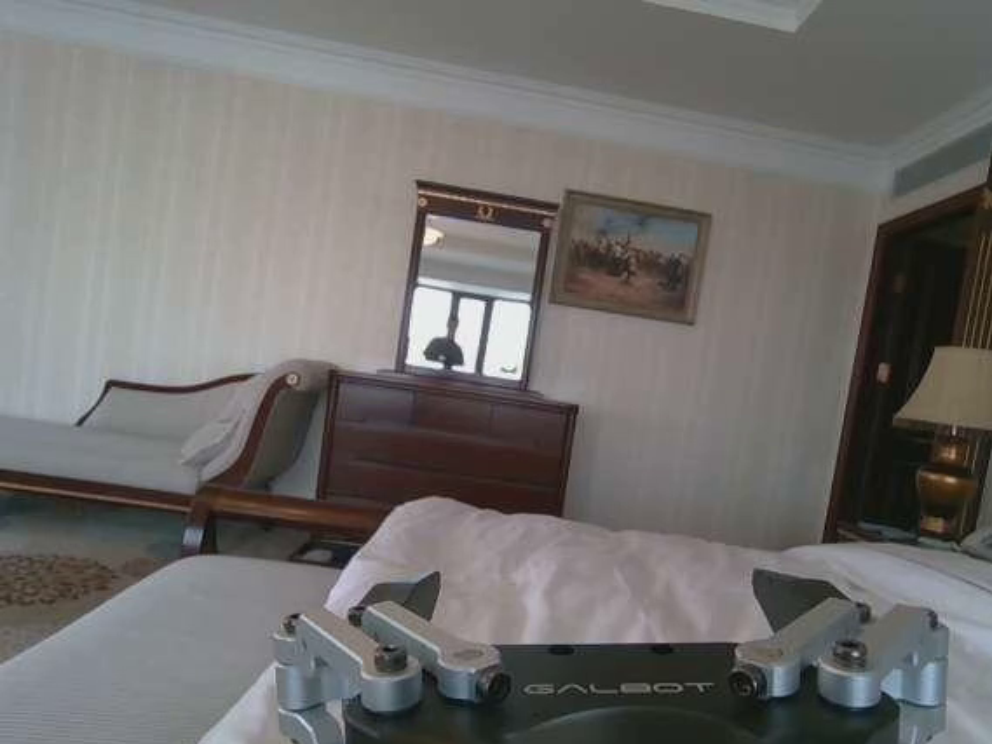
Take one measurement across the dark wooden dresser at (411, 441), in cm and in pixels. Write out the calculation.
Real size ≈ 113.9 cm
Edge pixels: (325, 433), (569, 458)
Size in the image = √((569 - 325)² + (458 - 433)²) = 245 px
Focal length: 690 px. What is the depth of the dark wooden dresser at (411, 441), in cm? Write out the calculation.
Depth = focal length · real size / size in the image = 690 · 113.9 / 245 = 320.8 cm
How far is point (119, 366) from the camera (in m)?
3.51
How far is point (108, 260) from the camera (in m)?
3.47
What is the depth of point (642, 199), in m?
3.72
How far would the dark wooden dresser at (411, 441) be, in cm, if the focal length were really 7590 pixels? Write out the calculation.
Depth = focal length · real size / size in the image = 7590 · 113.9 / 245 = 3528.6 cm
